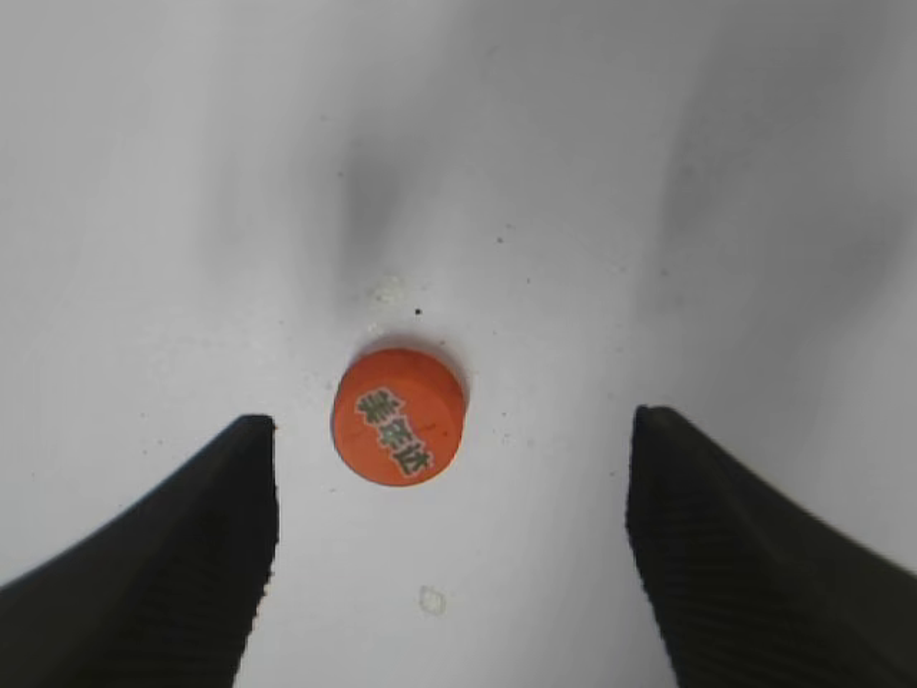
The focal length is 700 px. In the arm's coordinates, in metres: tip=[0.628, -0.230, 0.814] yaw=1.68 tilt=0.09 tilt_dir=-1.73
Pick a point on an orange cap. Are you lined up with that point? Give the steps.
Orange cap: at (399, 404)
Going straight down, the gripper lands at: (463, 393)
Error right in the image: about -0.013 m
Error up in the image: about -0.001 m
Image right, in the arm's axes = (cos(yaw), sin(yaw)) = (cos(1.68), sin(1.68)) = (-0.109, 0.994)
Image up, in the arm's axes = (-sin(yaw), cos(yaw)) = (-0.994, -0.109)
Move = error right * image right + error up * image up = -0.013 * (-0.109, 0.994) + (-0.001) * (-0.994, -0.109) = (0.002, -0.013) m
New position = tip + move = (0.628, -0.230) + (0.002, -0.013) = (0.630, -0.243) m
Length of the move = sqrt(0.002^2 + (-0.013)^2) = 0.013 m
Lined up (within 0.02 m)? 0.013 < 0.02, so yes
